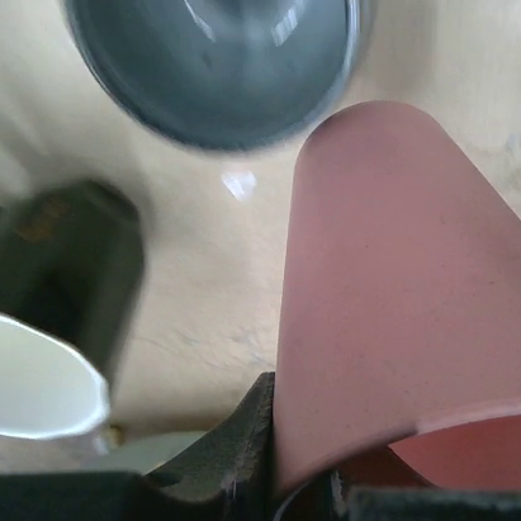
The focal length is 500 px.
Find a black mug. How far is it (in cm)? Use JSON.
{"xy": [23, 327], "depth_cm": 17.5}
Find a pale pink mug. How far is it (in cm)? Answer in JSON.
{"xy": [440, 344], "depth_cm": 8.2}
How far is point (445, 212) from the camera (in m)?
0.112
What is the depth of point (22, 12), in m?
0.205
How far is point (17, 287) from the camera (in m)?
0.182
